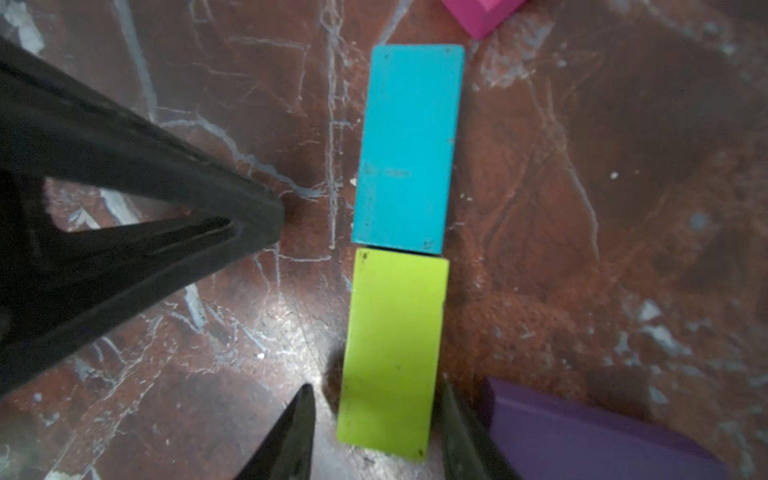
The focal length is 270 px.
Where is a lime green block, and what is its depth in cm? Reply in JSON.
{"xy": [398, 282], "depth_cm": 8.5}
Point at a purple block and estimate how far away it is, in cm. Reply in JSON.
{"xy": [558, 439], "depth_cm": 7.9}
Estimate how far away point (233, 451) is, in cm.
11.0
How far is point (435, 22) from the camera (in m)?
0.098
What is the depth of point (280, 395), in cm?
10.7
